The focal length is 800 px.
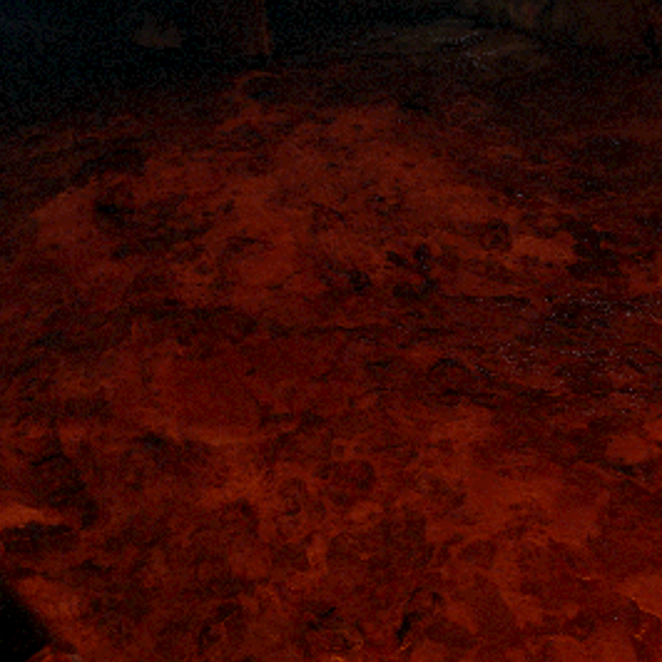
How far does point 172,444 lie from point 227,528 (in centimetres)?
25

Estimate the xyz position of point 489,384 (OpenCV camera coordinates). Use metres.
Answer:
(0.27, 0.10, 1.34)

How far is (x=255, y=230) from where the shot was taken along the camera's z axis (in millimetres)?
1863

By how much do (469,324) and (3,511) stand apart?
90cm

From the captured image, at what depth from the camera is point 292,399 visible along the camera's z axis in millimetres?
1470

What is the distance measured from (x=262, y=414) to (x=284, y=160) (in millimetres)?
870

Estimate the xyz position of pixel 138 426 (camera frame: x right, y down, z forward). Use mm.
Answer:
(-363, 188, 1509)

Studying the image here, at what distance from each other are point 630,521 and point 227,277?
1.02 metres

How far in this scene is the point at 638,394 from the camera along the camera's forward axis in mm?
1255

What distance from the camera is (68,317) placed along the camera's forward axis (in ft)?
5.91

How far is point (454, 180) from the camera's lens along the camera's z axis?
201cm

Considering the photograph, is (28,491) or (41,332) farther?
(41,332)

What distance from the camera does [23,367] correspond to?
1690 millimetres

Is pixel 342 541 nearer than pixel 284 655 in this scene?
No

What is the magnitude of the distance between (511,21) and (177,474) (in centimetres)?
220

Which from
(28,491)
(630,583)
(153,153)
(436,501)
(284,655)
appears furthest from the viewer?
(153,153)

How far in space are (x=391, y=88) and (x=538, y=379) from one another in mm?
1377

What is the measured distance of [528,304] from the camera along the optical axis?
63.9 inches

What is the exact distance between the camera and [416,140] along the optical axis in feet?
7.06

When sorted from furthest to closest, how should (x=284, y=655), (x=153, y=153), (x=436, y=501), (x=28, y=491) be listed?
(x=153, y=153)
(x=28, y=491)
(x=436, y=501)
(x=284, y=655)

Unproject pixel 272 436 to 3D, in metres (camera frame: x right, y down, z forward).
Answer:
(-0.10, 0.19, 1.40)

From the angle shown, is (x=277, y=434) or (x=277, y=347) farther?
(x=277, y=347)

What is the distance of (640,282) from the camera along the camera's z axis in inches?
64.1
